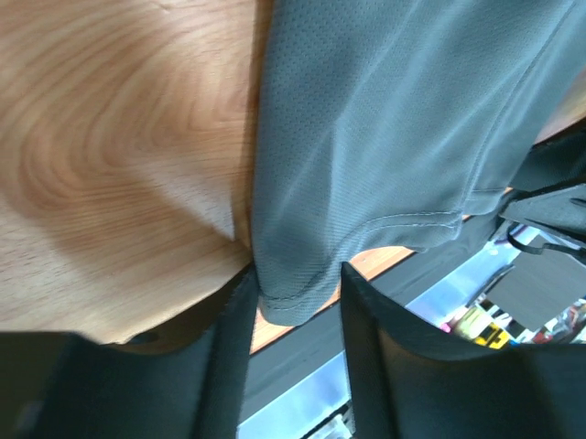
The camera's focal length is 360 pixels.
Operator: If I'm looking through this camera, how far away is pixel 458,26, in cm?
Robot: 11.3cm
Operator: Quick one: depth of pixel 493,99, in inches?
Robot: 5.8in
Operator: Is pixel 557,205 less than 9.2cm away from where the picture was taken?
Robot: No
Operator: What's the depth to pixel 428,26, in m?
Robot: 0.106m
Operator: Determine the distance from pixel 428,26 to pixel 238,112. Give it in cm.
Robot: 6.4cm
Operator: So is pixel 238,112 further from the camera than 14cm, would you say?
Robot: No
